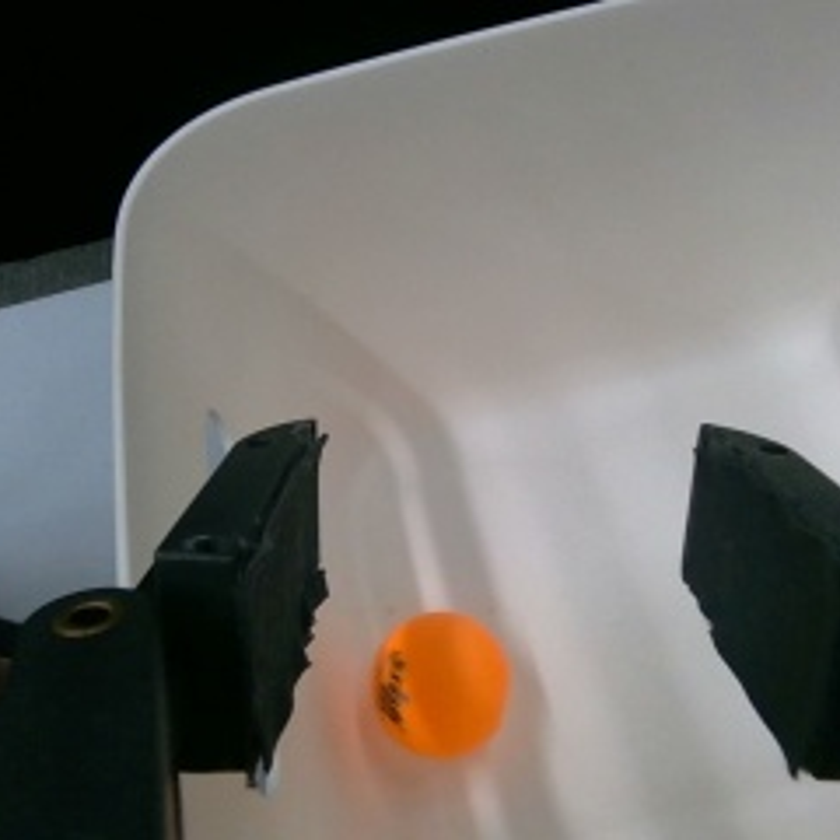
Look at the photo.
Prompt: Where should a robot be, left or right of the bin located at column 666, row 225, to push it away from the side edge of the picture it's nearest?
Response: right

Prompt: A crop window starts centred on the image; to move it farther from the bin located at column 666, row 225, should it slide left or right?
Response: left

